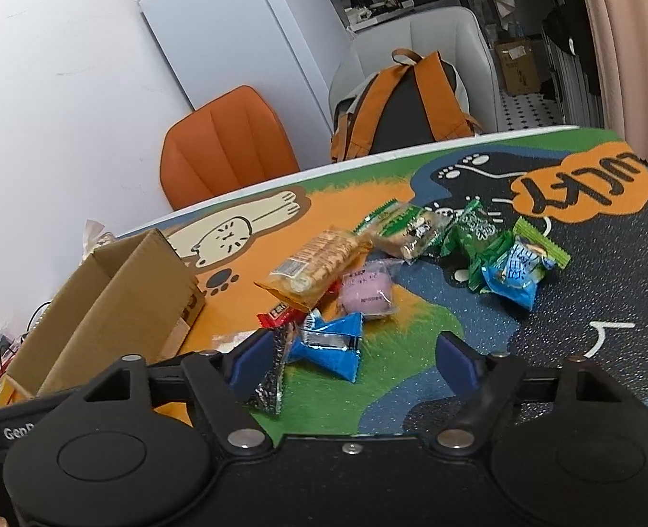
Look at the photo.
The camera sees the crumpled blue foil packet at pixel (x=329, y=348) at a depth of 22.0 centimeters.
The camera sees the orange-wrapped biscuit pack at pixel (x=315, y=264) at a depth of 26.6 centimeters.
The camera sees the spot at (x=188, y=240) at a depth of 54.8 centimeters.
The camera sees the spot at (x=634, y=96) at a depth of 89.2 centimeters.
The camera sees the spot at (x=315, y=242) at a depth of 29.3 centimeters.
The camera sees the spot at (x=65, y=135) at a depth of 81.2 centimeters.
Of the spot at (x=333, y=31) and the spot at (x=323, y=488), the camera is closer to the spot at (x=323, y=488).
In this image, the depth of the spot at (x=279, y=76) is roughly 103.0 centimeters.
